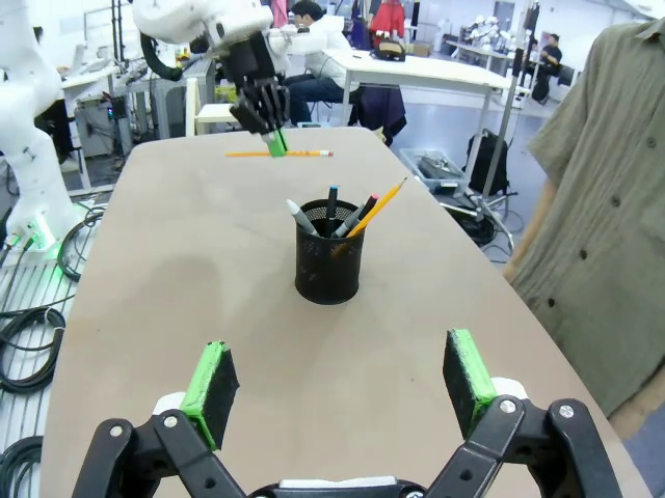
Query: The holder seen at column 327, row 266 closer than 30 inches to the lens? Write 1 for yes and 0 for no.
Result: 1
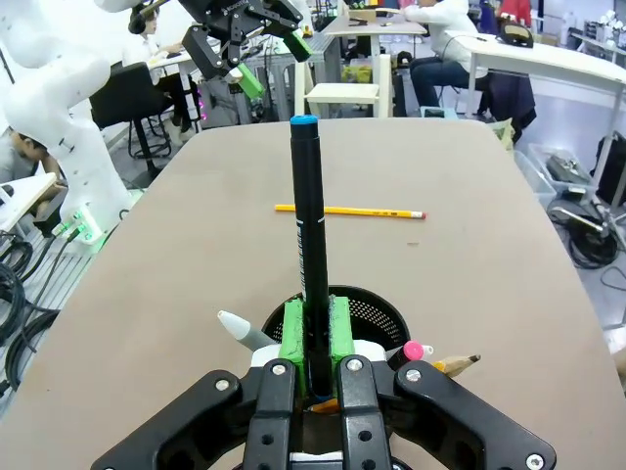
Query: The dark blue-tipped pen seen at column 310, row 215 closer than 2.5 inches to the lens? Write 1 for yes and 0 for no.
Result: 0
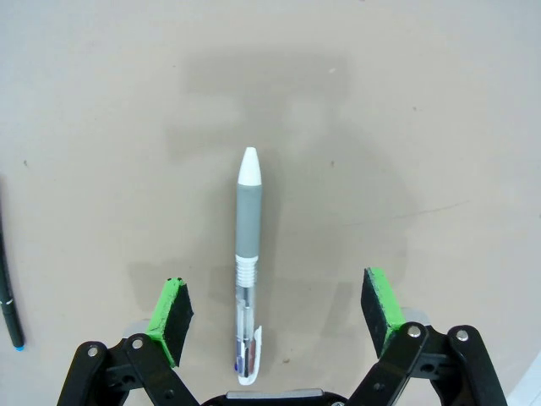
Query: The table seen at column 423, row 118 closer than 3.4 inches to the lens? Write 1 for yes and 0 for no.
Result: 0
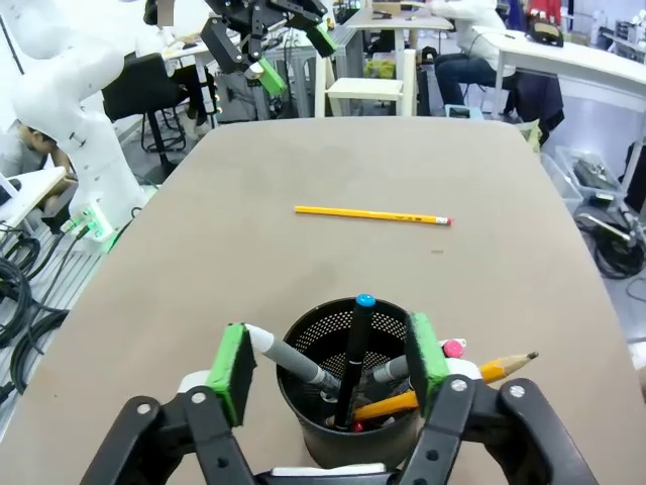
Query: The dark blue-tipped pen seen at column 355, row 349 closer than 10 inches to the lens? Write 1 for yes and 0 for no.
Result: 1
